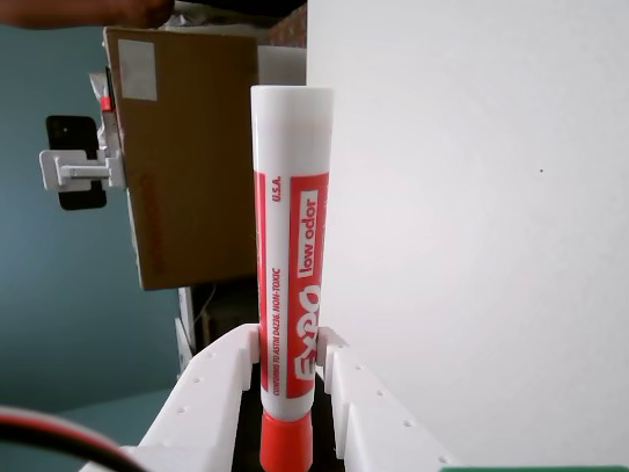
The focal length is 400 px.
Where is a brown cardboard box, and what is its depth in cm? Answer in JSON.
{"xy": [182, 86], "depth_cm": 70.0}
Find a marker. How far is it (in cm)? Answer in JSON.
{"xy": [292, 116], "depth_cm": 10.5}
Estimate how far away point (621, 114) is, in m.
0.176
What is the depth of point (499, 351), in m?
0.265
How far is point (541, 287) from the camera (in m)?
0.228
